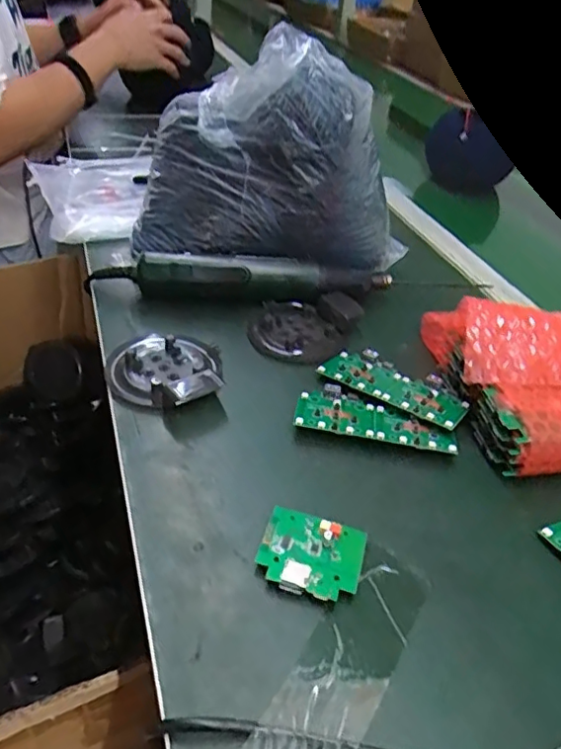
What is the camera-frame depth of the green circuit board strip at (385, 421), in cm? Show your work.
Edge pixels: (297, 401), (455, 434)
True span parallel to the image plane ≈ 12.1 cm
Apparent span = √((455 − 297)² + (434 − 401)²) = 161 px
Focal length ≈ 580 px
Depth = focal length × true span ÷ apparent span = 580 × 12.1 ÷ 161 = 43.6 cm
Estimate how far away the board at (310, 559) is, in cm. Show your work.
Edge pixels: (260, 542), (361, 571)
True span parallel to the image plane ≈ 6.3 cm
Apparent span = √((361 − 260)² + (571 − 542)²) = 105 px
Depth = focal length × true span ÷ apparent span = 580 × 6.3 ÷ 105 = 34.8 cm
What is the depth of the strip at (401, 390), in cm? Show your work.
Edge pixels: (331, 358), (464, 417)
True span parallel to the image plane ≈ 11.8 cm
Apparent span = √((464 − 331)² + (417 − 358)²) = 145 px
Depth = focal length × true span ÷ apparent span = 580 × 11.8 ÷ 145 = 47.2 cm
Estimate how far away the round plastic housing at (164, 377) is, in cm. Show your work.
Edge pixels: (105, 372), (223, 372)
True span parallel to the image plane ≈ 9.3 cm
Apparent span = 223 − 105 = 118 px
Depth = focal length × true span ÷ apparent span = 580 × 9.3 ÷ 118 = 45.7 cm
